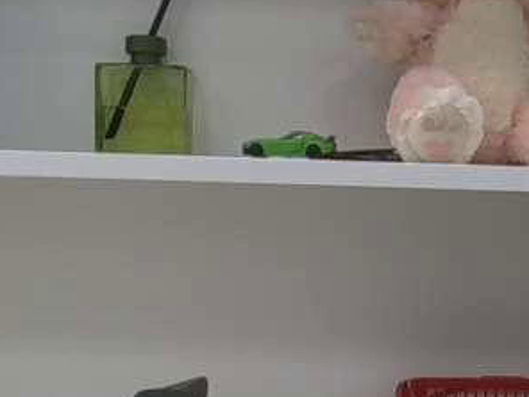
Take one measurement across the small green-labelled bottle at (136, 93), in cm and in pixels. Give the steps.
True size ≈ 9.3 cm
Edges: (95, 93), (190, 93)
Size in the image = 190 − 95 = 95 px
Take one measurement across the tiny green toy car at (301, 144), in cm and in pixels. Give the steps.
True size ≈ 7.3 cm
Edges: (245, 143), (335, 145)
Size in the image = √((335 − 245)² + (145 − 143)²) = 90 px
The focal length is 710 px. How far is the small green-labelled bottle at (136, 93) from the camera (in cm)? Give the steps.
Depth = focal length × true size / size in the image = 710 × 9.3 / 95 = 69.5 cm
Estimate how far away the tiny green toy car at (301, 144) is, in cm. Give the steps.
Depth = focal length × true size / size in the image = 710 × 7.3 / 90 = 57.6 cm
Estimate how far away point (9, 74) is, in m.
0.720
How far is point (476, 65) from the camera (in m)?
0.611
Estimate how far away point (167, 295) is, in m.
0.750
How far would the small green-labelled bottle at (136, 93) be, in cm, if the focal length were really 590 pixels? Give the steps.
Depth = focal length × true size / size in the image = 590 × 9.3 / 95 = 57.8 cm
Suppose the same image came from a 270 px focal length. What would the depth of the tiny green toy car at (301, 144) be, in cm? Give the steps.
Depth = focal length × true size / size in the image = 270 × 7.3 / 90 = 21.9 cm
